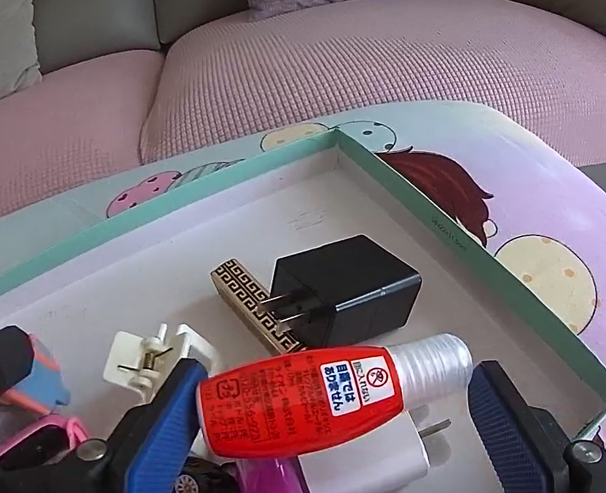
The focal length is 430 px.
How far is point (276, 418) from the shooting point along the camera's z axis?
0.097 meters

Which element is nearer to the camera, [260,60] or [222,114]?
[222,114]

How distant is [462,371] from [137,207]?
0.686 ft

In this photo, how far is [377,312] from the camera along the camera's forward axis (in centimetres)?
16.7

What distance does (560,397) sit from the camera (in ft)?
0.497

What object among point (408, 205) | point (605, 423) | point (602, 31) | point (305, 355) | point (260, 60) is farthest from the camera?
point (602, 31)

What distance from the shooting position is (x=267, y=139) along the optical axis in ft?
1.119

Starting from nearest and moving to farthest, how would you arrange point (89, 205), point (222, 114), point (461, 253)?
1. point (461, 253)
2. point (89, 205)
3. point (222, 114)

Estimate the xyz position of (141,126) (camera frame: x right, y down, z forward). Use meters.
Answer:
(-0.210, -0.154, 0.507)

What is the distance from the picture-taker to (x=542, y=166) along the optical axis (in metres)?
0.269

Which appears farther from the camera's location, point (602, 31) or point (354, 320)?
point (602, 31)

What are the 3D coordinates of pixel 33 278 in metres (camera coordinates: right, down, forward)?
(-0.173, 0.020, 0.234)

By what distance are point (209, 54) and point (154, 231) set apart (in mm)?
407

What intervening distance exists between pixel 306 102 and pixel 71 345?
32.3 cm

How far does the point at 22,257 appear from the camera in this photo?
27.9cm

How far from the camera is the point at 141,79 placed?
2.088 ft

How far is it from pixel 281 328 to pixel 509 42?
53.2 cm

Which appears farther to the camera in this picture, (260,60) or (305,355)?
(260,60)

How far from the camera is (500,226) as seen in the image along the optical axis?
22.6 centimetres

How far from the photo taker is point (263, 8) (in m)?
0.655

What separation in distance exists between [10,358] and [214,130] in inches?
13.41

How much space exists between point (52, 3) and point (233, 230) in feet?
2.726

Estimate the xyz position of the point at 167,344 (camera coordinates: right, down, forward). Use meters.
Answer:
(-0.052, 0.037, 0.154)
